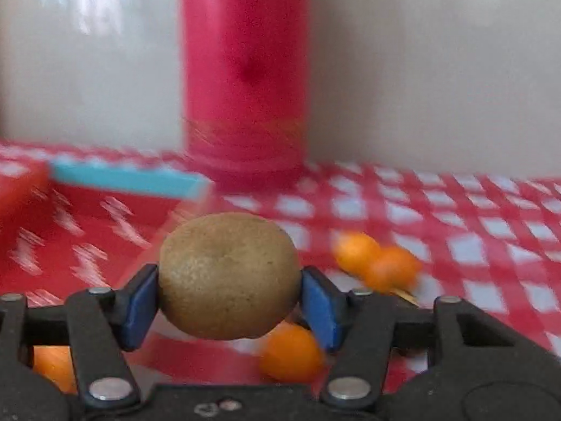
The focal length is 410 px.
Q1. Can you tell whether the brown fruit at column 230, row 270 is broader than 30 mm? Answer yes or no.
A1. yes

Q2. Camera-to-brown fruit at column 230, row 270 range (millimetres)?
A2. 112

